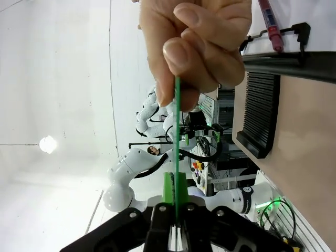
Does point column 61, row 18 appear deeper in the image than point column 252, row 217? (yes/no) Yes
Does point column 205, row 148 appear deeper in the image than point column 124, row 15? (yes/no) No
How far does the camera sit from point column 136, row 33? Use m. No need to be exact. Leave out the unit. 4.3
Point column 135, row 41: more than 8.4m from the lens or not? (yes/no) No
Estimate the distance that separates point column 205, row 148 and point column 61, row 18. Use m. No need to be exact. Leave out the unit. 5.0
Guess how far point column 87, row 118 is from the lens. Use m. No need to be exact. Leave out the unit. 4.9
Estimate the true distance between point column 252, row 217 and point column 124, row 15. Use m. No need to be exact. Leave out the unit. 4.9
